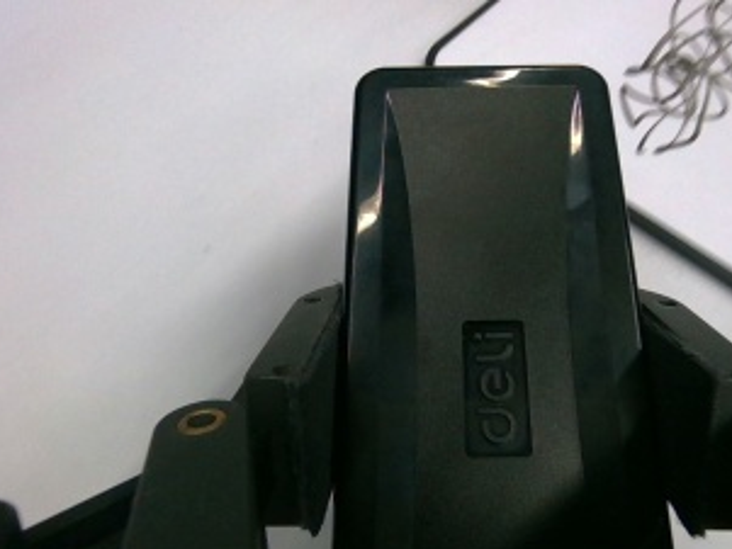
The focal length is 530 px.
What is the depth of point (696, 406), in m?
0.07
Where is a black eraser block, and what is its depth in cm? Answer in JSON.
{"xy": [487, 329], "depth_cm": 7.9}
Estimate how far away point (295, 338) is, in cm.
7.5
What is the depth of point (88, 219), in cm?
16.7
